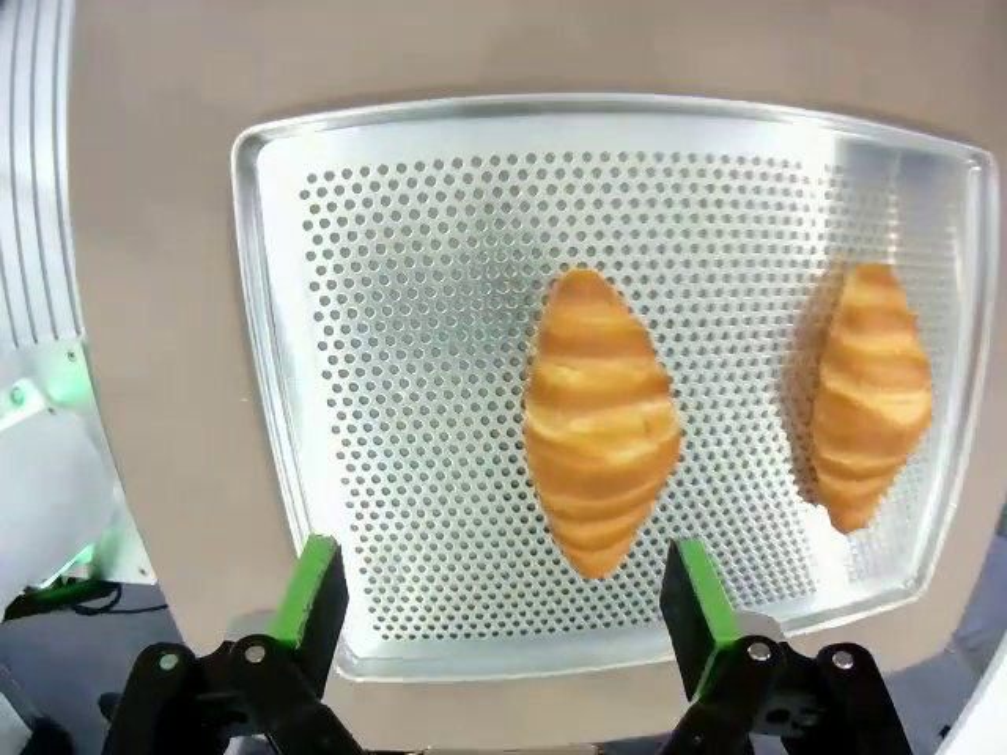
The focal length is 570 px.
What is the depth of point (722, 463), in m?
0.280
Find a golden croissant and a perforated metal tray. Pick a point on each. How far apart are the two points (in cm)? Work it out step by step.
Golden croissant: pixel (603, 433), depth ~ 22.2 cm
Perforated metal tray: pixel (406, 232), depth ~ 24.3 cm
Difference across the image ~ 11.9 cm
Depth difference = 24.3 - 22.2 = 2.1 cm
Straight-line distance = sqrt(difference across the image**2 + depth difference**2) = sqrt(11.9**2 + 2.1**2) = 12.1 cm
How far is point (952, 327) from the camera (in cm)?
26.2
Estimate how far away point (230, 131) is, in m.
0.223
